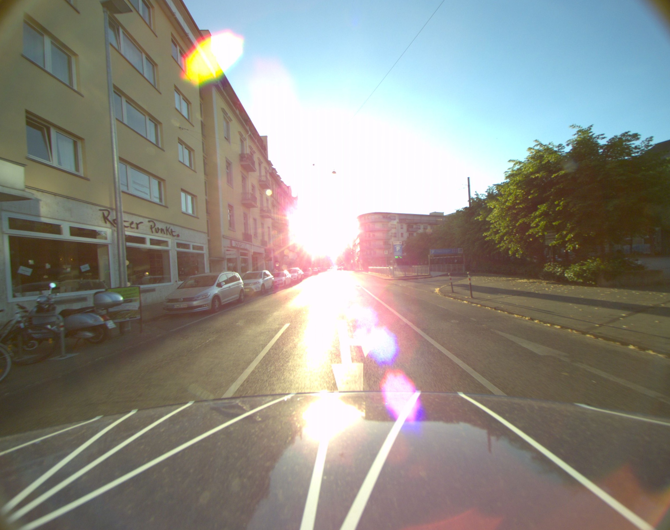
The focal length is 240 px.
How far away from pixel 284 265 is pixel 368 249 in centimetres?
4166

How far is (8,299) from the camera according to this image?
690cm

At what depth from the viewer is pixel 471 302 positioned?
9.63 meters

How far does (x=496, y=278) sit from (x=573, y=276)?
6.31m

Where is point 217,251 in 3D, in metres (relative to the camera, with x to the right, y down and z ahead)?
(-9.68, -1.03, 19.84)

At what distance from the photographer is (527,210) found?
45.7 feet

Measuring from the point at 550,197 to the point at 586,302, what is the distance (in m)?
7.57

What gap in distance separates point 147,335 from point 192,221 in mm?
11248

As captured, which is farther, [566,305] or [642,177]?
[642,177]

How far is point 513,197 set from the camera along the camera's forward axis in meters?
14.5

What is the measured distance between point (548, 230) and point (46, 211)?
72.1 feet

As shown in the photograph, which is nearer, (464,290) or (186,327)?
(186,327)

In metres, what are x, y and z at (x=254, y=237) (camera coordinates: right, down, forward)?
(-9.30, -3.17, 27.86)

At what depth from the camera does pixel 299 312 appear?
9.07 meters

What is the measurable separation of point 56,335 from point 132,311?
5.24 ft

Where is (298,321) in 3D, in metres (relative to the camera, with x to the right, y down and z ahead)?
(-1.15, 1.77, 7.55)

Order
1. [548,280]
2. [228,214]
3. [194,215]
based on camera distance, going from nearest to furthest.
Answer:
1. [548,280]
2. [194,215]
3. [228,214]

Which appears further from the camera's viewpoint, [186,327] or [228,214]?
[228,214]

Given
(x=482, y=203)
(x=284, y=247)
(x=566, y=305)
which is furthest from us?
(x=284, y=247)

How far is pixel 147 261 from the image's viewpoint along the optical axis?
17.4 meters

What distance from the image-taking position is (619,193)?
1097cm

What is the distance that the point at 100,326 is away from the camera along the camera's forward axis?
17.6 feet

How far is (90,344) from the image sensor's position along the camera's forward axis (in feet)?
17.5
